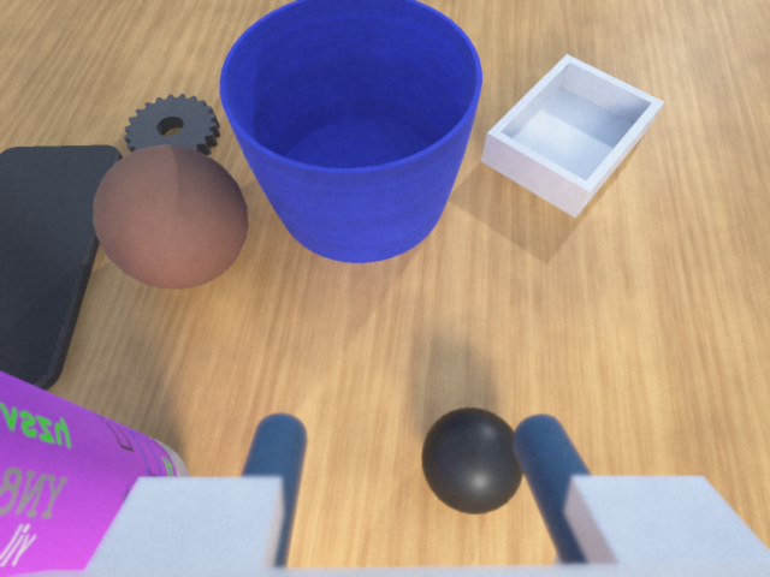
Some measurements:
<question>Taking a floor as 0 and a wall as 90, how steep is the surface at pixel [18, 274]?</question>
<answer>0°</answer>
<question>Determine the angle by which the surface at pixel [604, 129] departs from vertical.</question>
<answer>90°</answer>
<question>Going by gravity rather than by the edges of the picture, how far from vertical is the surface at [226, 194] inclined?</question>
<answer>27°</answer>
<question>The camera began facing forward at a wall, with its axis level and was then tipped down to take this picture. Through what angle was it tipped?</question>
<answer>63°</answer>
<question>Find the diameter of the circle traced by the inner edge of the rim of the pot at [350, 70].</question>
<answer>10.7 cm</answer>
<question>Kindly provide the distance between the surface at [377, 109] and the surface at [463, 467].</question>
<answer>20.5 cm</answer>
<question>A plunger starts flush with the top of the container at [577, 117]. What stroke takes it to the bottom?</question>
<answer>1.8 cm</answer>
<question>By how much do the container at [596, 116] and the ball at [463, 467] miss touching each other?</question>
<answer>12.6 cm</answer>
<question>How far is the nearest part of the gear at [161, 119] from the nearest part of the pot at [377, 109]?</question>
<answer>4.5 cm</answer>
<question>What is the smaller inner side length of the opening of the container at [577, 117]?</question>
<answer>5.3 cm</answer>
